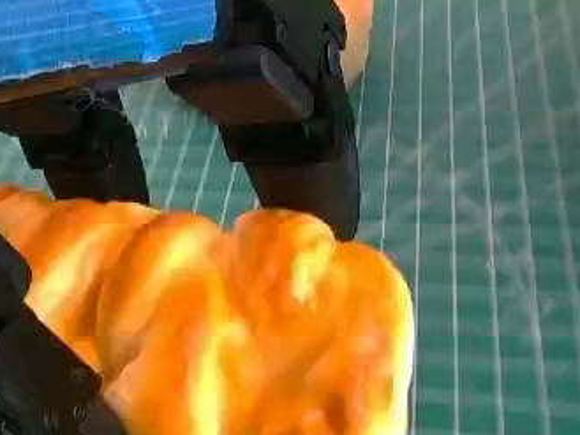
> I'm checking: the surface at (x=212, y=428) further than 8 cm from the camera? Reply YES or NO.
YES
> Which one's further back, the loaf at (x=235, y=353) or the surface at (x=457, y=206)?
the surface at (x=457, y=206)
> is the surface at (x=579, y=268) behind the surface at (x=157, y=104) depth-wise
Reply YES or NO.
NO
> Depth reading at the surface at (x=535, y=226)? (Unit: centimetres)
around 19.6 cm
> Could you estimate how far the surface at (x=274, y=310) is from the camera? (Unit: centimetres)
around 13.5 cm
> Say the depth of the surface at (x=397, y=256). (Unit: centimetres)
around 19.4 cm
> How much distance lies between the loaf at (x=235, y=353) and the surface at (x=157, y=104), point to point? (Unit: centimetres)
around 13.5 cm
